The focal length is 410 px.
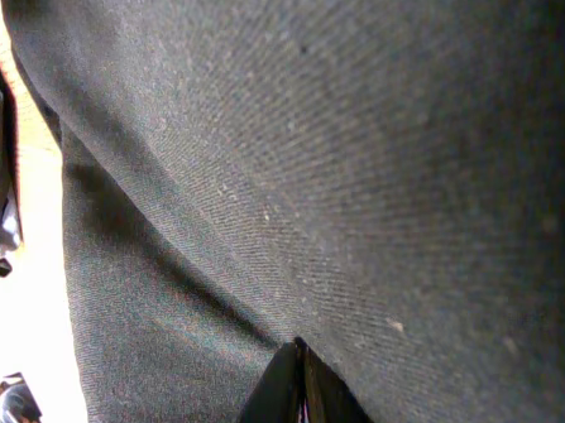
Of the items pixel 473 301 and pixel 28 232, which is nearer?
pixel 473 301

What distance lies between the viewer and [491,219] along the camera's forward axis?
0.059 m

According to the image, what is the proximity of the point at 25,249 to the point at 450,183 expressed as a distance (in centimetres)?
50.6

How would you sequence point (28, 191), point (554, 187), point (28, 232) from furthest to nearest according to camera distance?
point (28, 232), point (28, 191), point (554, 187)

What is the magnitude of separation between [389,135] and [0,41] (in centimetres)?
40.2

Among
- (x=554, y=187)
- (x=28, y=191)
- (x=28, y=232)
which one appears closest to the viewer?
(x=554, y=187)

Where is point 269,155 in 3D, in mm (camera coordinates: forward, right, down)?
(85, -2, -11)

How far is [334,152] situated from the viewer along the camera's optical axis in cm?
7.3

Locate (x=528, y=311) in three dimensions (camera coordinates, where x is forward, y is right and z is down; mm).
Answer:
(58, 37, 15)

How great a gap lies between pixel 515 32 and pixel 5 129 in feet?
1.443

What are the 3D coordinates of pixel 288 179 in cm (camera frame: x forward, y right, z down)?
(8.3, 0.1, -0.6)

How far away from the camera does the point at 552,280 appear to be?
56 mm

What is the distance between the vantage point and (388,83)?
6.4cm

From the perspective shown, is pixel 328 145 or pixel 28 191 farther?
pixel 28 191

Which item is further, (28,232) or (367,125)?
(28,232)

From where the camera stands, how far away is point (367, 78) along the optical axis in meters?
0.066

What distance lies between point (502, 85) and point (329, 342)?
6.5cm

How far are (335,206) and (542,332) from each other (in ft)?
0.127

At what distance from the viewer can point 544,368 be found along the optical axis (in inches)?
2.33

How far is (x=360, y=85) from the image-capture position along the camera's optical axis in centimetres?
6.7

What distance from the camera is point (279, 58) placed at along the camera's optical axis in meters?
0.075

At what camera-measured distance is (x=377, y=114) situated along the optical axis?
0.217 ft
